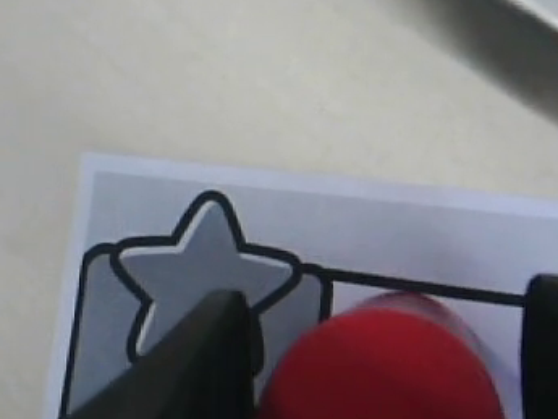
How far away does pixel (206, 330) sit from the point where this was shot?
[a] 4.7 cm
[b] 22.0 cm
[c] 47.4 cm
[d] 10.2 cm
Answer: d
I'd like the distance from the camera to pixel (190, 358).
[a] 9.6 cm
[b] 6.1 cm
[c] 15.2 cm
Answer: a
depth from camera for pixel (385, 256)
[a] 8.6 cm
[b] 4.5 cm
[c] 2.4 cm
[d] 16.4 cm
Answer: d
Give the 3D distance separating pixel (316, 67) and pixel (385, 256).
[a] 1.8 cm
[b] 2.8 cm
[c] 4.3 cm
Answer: c
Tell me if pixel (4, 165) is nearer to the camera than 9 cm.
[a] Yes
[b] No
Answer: b
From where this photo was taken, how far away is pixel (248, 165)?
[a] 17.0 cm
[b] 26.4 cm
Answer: a
